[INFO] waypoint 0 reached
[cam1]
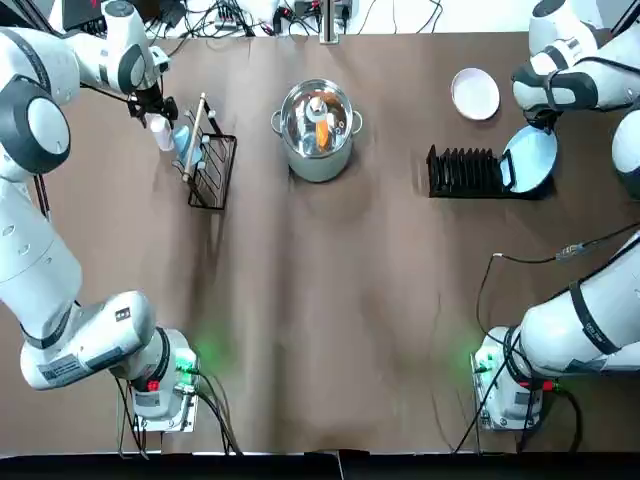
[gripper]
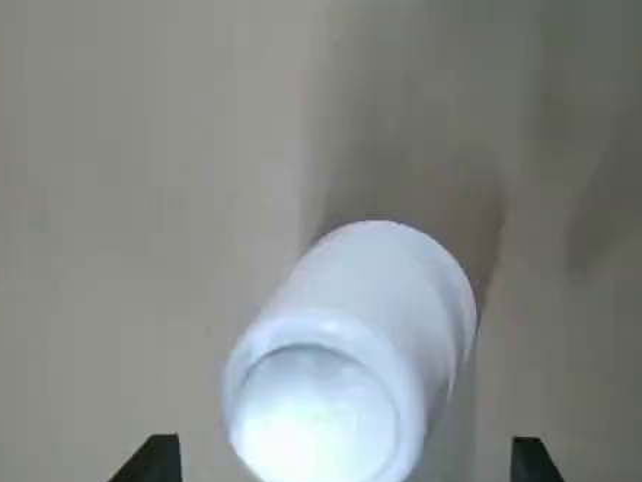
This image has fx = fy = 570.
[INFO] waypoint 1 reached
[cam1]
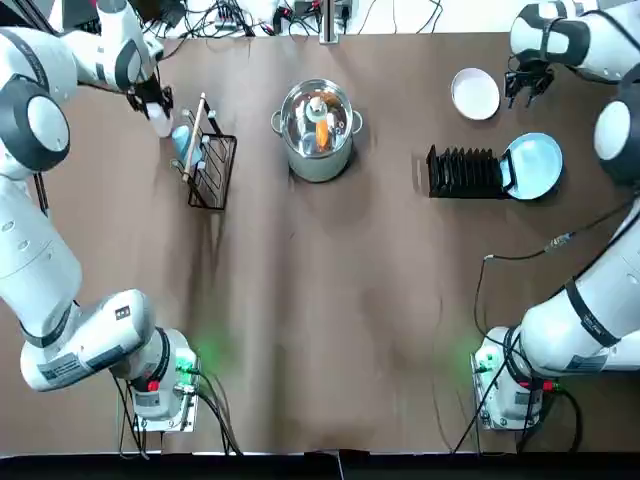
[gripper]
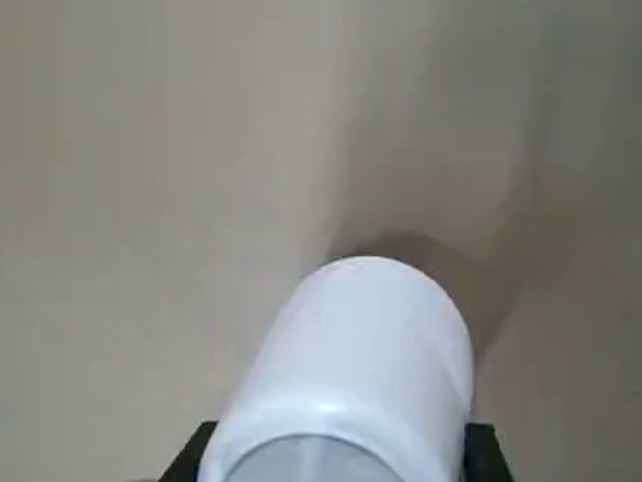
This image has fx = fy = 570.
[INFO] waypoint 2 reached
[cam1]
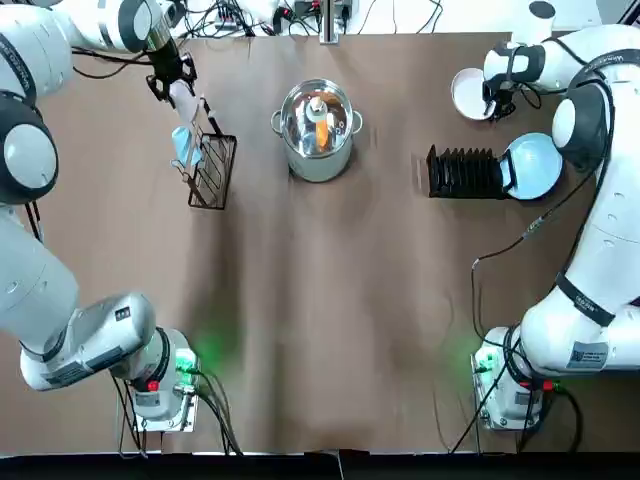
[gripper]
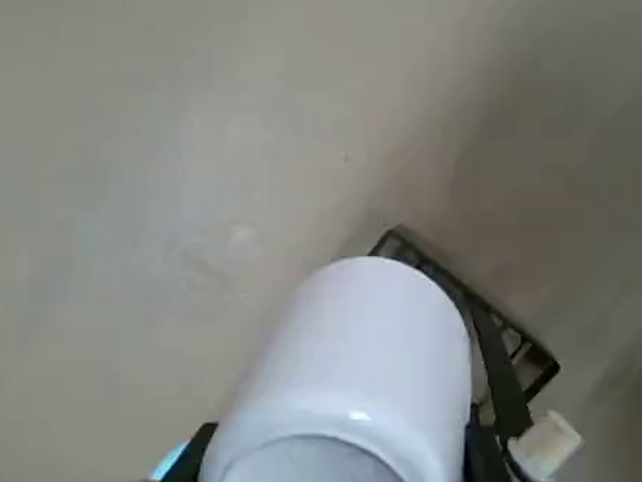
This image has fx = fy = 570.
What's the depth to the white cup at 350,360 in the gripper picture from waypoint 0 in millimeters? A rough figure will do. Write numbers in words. One hundred thirty-four millimetres
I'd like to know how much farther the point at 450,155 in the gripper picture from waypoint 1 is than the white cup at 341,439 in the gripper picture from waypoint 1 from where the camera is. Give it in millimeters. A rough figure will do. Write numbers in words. Ninety-seven millimetres
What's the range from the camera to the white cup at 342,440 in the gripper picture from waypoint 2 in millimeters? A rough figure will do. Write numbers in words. One hundred twelve millimetres
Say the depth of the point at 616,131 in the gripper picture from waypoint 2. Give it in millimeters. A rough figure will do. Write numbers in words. Three hundred seven millimetres
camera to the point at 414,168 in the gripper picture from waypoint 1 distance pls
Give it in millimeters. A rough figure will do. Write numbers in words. Two hundred fifteen millimetres
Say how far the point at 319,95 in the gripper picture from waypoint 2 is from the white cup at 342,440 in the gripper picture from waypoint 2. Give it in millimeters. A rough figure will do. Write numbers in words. Two hundred forty-seven millimetres
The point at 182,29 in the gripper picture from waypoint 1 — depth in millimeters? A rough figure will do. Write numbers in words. Two hundred thirty-four millimetres
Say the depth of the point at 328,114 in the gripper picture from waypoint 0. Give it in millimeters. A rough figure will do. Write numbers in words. Two hundred eleven millimetres
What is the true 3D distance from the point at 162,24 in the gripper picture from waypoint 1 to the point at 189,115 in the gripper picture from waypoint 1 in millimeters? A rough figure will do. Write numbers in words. Thirty-eight millimetres
